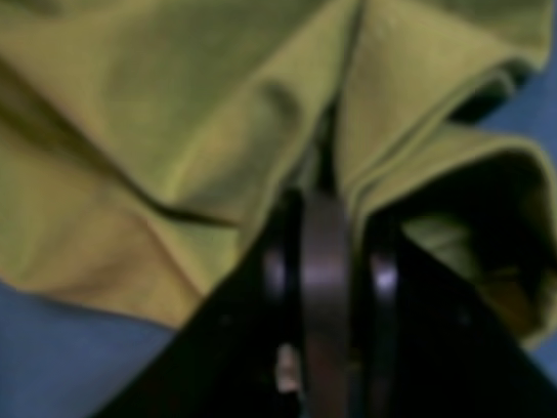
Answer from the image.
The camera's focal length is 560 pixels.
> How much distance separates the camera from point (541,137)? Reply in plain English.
The depth of point (541,137) is 9.6 cm.
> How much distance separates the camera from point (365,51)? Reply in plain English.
The depth of point (365,51) is 10.1 cm.
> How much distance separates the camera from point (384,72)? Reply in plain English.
The depth of point (384,72) is 9.9 cm.
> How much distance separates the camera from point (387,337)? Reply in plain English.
The depth of point (387,337) is 8.6 cm.
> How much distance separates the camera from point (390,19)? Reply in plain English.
The depth of point (390,19) is 9.9 cm.
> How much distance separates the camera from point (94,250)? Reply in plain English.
The depth of point (94,250) is 13.1 cm.
